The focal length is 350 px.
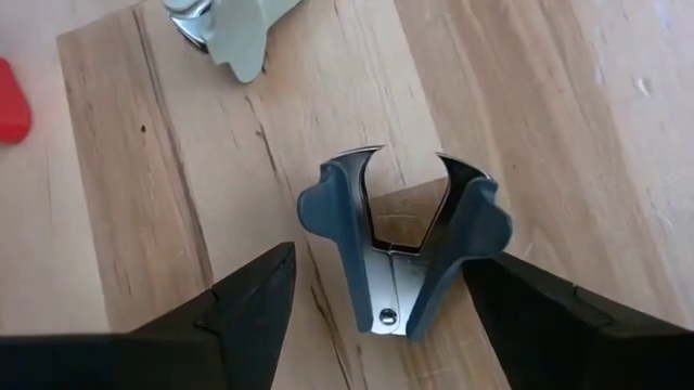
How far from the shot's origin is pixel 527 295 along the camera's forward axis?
0.076 metres

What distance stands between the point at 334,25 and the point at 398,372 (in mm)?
117

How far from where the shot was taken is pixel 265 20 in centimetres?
11.2

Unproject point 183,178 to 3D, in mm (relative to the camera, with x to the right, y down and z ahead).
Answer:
(-61, -6, 125)

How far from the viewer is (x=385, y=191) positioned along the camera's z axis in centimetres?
11.4

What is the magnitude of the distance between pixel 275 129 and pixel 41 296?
11.0 centimetres

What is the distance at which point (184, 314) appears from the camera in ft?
0.206

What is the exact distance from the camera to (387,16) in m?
0.118

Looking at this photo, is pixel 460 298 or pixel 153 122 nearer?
pixel 460 298

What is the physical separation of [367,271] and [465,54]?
0.076m

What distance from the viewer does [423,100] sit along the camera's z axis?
0.114 metres

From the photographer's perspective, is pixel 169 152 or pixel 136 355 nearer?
pixel 136 355

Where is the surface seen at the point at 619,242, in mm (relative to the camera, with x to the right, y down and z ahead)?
(78, 14, 103)

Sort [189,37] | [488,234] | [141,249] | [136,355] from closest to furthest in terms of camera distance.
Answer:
[136,355] → [488,234] → [189,37] → [141,249]

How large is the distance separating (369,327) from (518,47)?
9.9cm

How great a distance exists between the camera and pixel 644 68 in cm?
10.5

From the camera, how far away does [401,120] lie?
0.377 ft

